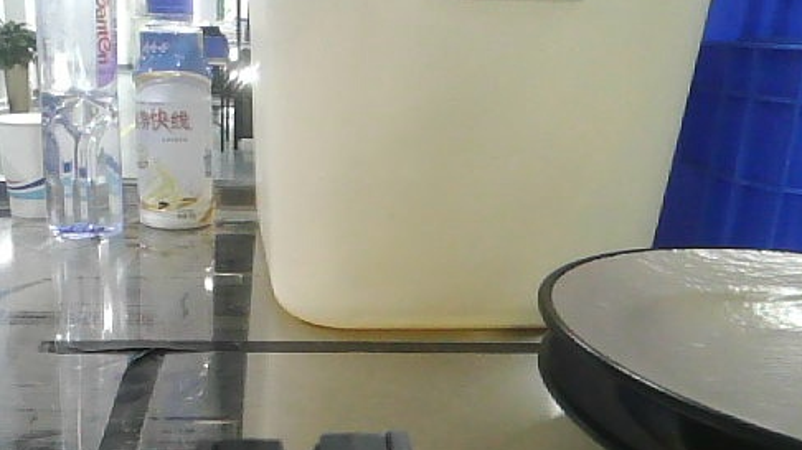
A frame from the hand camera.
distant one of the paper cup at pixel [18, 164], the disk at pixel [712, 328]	The paper cup
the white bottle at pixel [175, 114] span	16.0 cm
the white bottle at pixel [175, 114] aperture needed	6.0 cm
